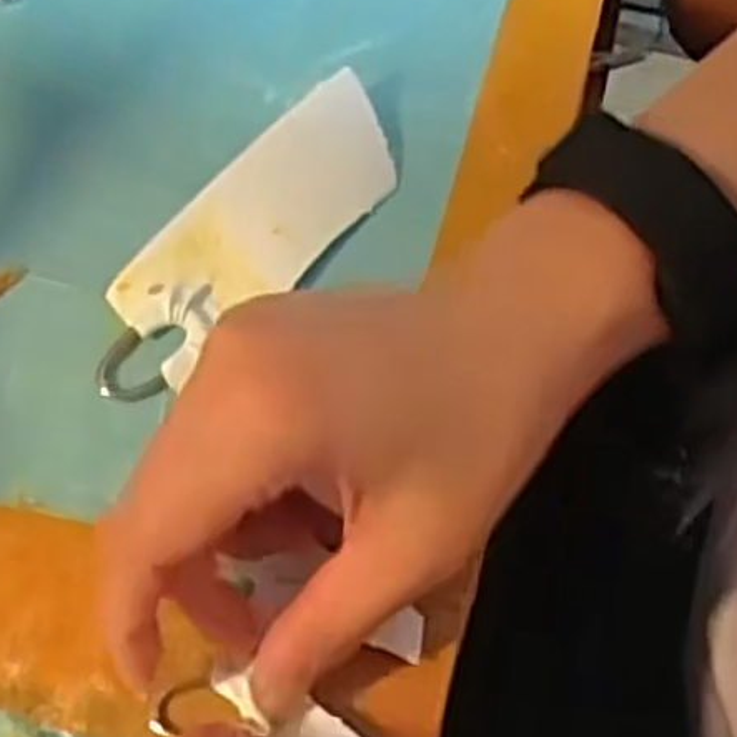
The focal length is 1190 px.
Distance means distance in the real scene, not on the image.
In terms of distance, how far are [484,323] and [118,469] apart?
0.113m

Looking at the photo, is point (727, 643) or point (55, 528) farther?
point (727, 643)

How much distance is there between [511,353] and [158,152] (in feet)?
0.485

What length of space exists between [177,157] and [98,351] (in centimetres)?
6.8

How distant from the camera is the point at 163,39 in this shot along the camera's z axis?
1.249ft

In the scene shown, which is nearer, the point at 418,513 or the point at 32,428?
the point at 418,513

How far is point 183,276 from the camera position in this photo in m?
0.339

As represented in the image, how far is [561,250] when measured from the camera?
281 mm

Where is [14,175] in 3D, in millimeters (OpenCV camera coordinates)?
(-108, -59, 353)

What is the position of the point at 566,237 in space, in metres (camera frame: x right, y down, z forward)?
(0.046, -0.031, 0.282)

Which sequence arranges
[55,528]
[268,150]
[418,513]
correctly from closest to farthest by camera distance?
[418,513]
[55,528]
[268,150]

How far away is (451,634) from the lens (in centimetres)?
30.8

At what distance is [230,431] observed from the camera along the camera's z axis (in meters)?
0.250

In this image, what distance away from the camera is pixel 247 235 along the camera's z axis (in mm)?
344

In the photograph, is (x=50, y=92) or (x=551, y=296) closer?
(x=551, y=296)

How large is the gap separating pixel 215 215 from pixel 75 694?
0.452ft

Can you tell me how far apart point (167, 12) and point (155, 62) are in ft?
0.068

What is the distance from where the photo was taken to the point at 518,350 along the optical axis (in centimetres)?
26.9

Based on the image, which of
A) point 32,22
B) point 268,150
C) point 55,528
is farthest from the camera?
point 32,22

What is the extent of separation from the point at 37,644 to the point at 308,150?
158mm

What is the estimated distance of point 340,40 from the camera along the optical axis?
0.381 m

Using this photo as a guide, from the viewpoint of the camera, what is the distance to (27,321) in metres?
0.335

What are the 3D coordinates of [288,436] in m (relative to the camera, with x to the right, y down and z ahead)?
(-0.017, 0.014, 0.248)
